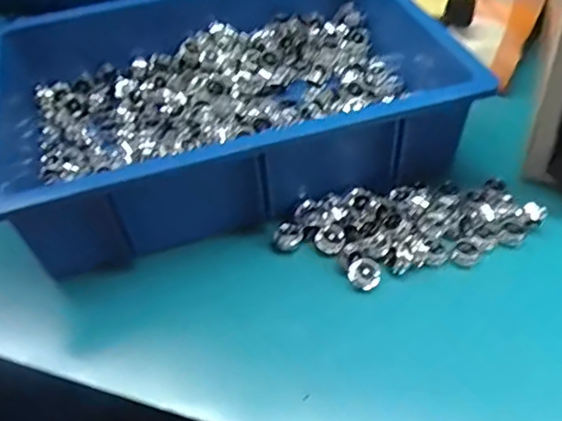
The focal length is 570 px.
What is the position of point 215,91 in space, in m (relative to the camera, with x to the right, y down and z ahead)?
(-0.077, -0.141, 0.678)

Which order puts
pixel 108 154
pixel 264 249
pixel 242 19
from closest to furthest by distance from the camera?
pixel 264 249, pixel 108 154, pixel 242 19

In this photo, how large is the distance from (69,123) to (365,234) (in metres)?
0.455

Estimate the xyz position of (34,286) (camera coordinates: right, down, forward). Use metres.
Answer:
(-0.269, 0.082, 0.626)

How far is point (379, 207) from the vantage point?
1.681 feet

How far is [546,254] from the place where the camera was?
1.620 feet

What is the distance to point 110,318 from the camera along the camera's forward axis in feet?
1.966

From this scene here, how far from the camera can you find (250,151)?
0.478 metres

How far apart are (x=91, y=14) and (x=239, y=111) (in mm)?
382

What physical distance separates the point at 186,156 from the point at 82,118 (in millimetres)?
355

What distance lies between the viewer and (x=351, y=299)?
19.43 inches

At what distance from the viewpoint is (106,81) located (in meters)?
0.783

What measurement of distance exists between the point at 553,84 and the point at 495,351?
0.756ft

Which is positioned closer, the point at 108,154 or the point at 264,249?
the point at 264,249

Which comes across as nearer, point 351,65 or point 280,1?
point 351,65

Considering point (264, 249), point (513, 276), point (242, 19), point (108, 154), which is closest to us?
point (513, 276)

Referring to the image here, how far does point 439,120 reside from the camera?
1.675 feet

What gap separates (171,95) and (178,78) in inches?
1.23

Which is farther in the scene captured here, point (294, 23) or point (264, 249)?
point (294, 23)

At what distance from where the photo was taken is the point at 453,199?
0.540 m

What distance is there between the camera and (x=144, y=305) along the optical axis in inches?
22.76

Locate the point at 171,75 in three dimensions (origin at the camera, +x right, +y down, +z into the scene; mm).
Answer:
(-137, -170, 721)

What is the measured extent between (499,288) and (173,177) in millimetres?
295
